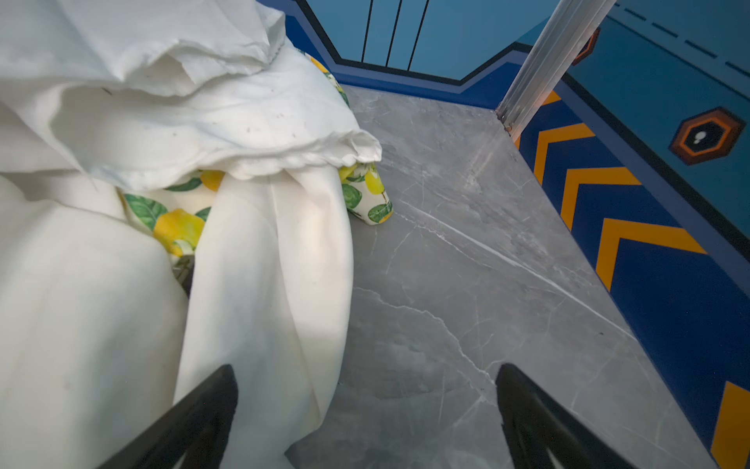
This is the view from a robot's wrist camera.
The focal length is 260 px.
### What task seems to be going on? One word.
Laundry

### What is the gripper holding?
Nothing between its fingers

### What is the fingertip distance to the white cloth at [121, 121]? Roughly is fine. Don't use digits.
Thirteen centimetres.

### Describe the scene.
A heap of white fabric, with some lemon-and-leaf patterned fabric showing beneath it, lies on the left of a grey marble-look surface. Behind and to the right are blue panels with yellow-orange chevrons and hexagon designs, and a pale upright post stands near the corner. Two dark gripper fingertips show at the bottom edge.

